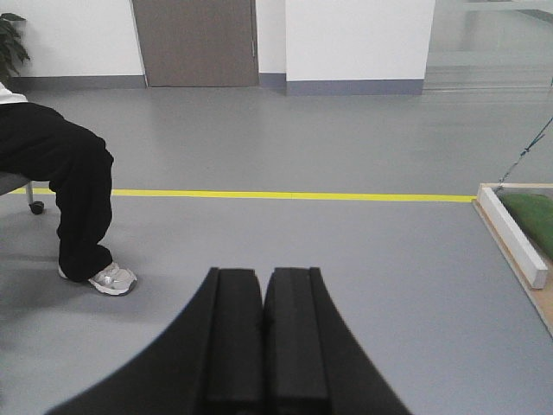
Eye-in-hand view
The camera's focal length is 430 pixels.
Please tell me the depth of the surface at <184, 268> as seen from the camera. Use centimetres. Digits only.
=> 149.7
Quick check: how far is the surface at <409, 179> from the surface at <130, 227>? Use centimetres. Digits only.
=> 124.8
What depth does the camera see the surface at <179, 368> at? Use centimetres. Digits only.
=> 8.3
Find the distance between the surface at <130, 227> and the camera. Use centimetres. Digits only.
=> 173.8
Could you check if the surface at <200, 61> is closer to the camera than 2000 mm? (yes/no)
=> No.
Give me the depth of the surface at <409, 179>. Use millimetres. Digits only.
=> 1962
